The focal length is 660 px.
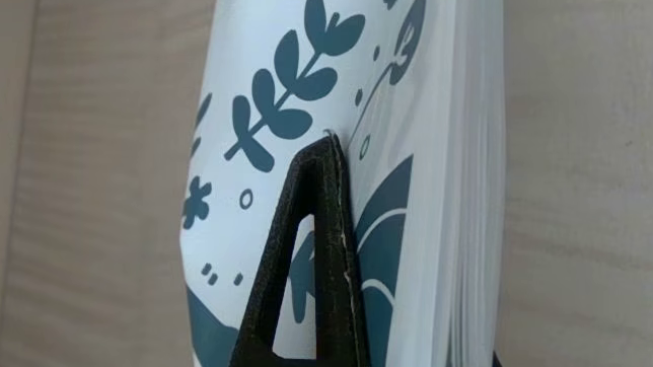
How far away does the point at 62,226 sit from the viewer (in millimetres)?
307

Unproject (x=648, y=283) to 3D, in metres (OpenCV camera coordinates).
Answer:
(0.080, 0.025, 0.169)

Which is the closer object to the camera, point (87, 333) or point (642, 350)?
point (642, 350)

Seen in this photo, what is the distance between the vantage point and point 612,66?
0.182m

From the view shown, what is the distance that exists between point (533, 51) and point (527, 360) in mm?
88

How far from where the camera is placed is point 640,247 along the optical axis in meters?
0.171

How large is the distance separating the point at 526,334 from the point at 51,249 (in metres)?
0.226

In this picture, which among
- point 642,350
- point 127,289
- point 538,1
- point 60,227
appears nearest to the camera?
point 642,350

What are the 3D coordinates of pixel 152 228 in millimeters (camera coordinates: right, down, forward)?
(-74, 19, 275)

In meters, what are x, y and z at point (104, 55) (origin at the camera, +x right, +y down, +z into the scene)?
(-0.107, -0.062, 0.310)

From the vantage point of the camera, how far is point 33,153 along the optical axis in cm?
32.8

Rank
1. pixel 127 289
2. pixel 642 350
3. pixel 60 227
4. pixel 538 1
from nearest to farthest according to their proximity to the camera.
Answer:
pixel 642 350 → pixel 538 1 → pixel 127 289 → pixel 60 227

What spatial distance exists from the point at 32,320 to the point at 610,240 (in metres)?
0.258

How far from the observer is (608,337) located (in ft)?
0.565

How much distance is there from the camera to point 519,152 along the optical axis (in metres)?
0.192

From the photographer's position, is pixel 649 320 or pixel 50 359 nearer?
pixel 649 320

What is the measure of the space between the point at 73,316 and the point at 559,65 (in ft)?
0.748

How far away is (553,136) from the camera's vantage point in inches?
7.39

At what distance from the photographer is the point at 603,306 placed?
0.570 feet

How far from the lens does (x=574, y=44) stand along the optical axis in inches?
7.40

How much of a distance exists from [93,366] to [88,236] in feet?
0.191

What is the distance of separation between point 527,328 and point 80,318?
0.198 meters

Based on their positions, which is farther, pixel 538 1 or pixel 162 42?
pixel 162 42
